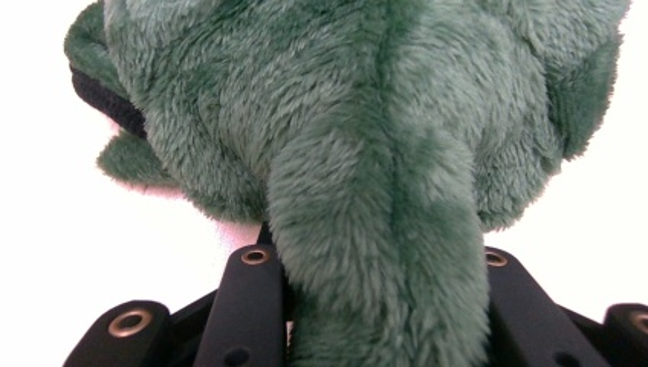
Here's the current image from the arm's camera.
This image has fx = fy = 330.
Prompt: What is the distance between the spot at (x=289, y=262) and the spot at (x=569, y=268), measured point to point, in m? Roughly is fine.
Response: My estimate is 0.10 meters.

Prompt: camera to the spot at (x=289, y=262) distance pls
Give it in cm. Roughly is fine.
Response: Estimated at 7 centimeters.

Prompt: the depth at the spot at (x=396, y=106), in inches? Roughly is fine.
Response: Somewhere near 3 inches.

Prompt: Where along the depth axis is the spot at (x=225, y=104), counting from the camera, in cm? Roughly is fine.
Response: Depth: 8 centimeters.

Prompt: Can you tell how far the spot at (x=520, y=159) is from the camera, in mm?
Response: The spot at (x=520, y=159) sits about 86 millimeters away.

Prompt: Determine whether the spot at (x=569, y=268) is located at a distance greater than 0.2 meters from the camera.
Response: No

